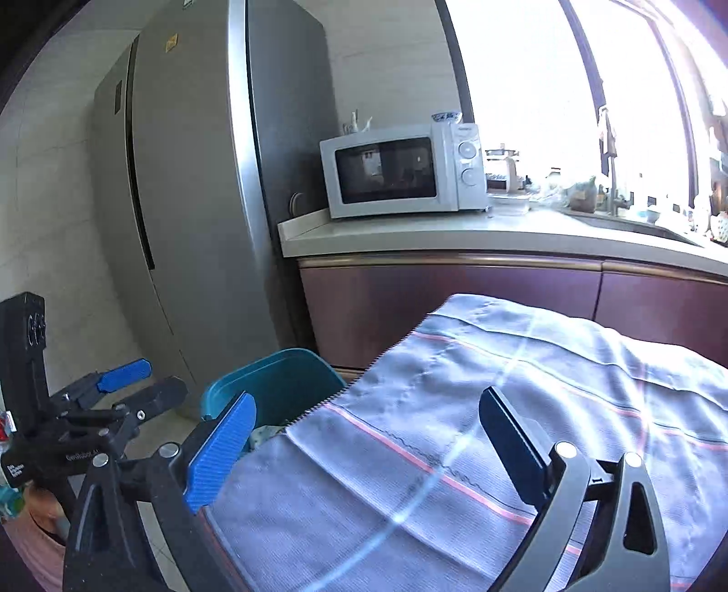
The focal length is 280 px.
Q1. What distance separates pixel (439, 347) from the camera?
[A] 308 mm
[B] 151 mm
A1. A

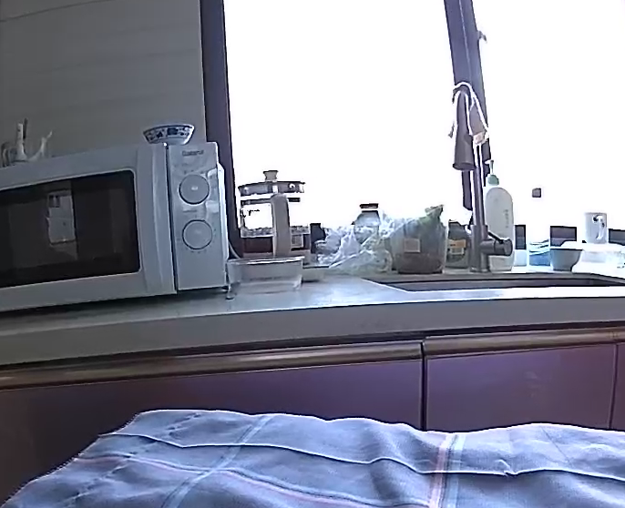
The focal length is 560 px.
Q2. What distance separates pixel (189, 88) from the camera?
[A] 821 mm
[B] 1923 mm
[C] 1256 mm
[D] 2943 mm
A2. C

